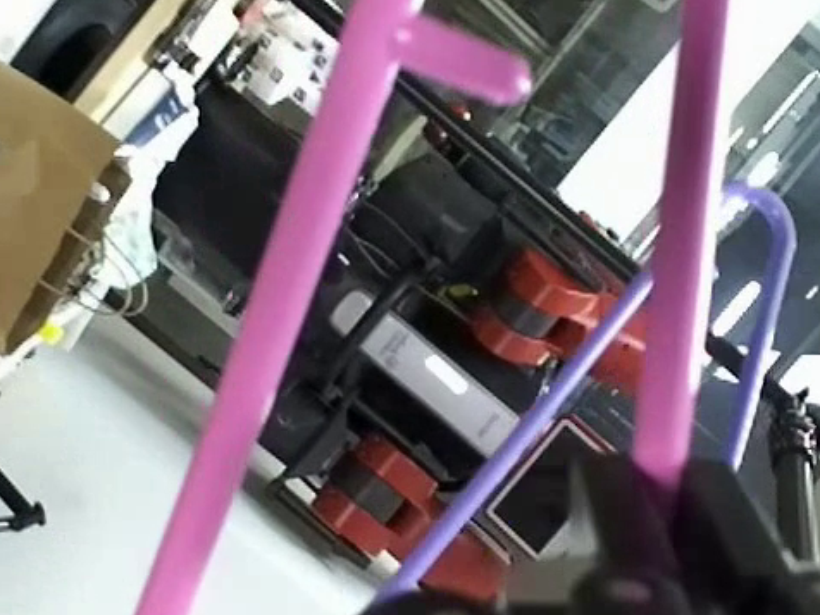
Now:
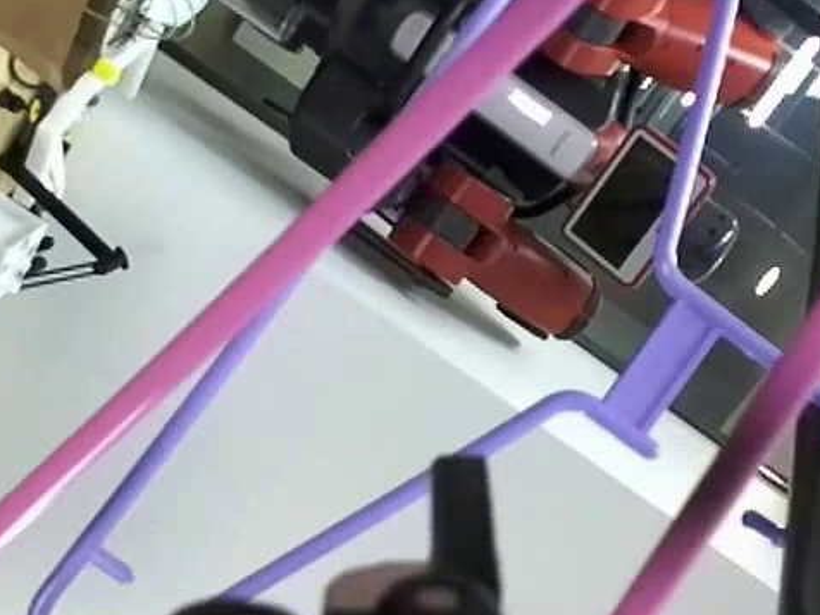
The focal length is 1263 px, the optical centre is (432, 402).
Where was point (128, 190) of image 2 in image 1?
[53, 443]
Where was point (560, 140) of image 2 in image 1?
[489, 422]
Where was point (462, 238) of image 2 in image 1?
[385, 511]
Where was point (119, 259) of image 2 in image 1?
[37, 515]
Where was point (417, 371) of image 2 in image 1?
out of view
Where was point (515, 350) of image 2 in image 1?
out of view
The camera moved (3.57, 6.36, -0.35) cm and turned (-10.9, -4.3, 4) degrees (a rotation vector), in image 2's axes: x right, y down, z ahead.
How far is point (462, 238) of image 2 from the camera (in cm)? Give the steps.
Same point in image 1: (385, 511)
Lens distortion: small
Without the rotation = (385, 511) rotated by (10.9, 4.3, -4) degrees = (479, 270)
Parallax in y = 270 - 238 = 32 px
Pixels from centre = 270 - 402 = -132 px
Depth = (focal length × move down - pixels from centre × move ahead) / parallax = (1263 × 6.36 - (-132) × (-0.35)) / 32 = (8032.68 - 46.2) / 32 = 7986.48 / 32 = 249.6 cm
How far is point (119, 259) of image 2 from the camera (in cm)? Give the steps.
Same point in image 1: (37, 515)
Lens distortion: small
Without the rotation = (37, 515) rotated by (10.9, 4.3, -4) degrees = (140, 298)
Parallax in y = 298 - 259 = 39 px
Pixels from centre = 298 - 402 = -104 px
Depth = (focal length × move down - pixels from centre × move ahead) / parallax = (1263 × 6.36 - (-104) × (-0.35)) / 39 = (8032.68 - 36.4) / 39 = 7996.28 / 39 = 205.0 cm
